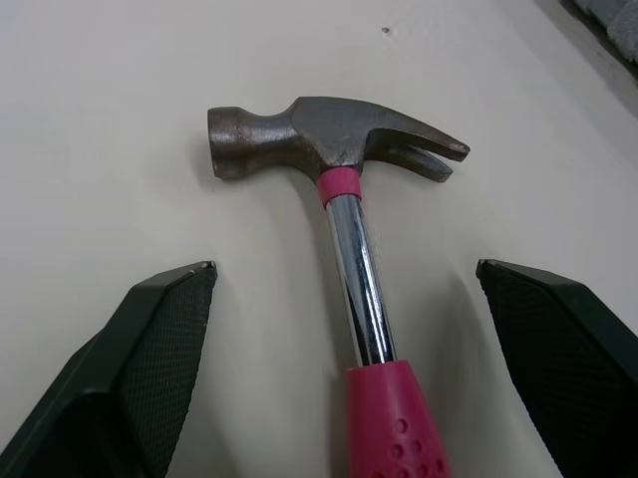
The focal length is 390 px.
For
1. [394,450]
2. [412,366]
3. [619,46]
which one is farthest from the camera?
[619,46]

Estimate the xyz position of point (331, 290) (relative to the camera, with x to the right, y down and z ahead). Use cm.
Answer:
(0.3, 1.3, 10.2)

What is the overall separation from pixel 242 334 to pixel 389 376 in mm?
37

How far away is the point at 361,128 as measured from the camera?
108 mm

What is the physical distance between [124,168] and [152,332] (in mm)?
65

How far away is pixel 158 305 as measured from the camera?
0.225ft

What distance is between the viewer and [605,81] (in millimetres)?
157

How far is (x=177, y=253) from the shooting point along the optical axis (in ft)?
0.34

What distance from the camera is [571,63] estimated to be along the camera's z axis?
0.16 meters

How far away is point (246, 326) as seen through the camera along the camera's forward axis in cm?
9.6

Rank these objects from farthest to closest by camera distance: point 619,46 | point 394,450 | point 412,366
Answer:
point 619,46 > point 412,366 > point 394,450

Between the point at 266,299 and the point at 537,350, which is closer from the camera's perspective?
the point at 537,350

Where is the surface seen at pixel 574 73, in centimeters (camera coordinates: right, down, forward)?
(10.4, -6.8, 15.8)

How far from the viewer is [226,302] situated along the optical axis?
98 millimetres

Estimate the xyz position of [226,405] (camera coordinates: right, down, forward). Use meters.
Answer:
(-0.021, 0.038, 0.087)

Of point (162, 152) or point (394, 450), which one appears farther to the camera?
point (162, 152)

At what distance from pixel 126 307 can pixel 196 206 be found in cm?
4.6

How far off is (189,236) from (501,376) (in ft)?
0.28

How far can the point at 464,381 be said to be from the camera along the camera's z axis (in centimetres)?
9.4

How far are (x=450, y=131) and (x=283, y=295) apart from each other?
0.08 meters

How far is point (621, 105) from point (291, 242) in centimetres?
14.4

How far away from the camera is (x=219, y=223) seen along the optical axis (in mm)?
107
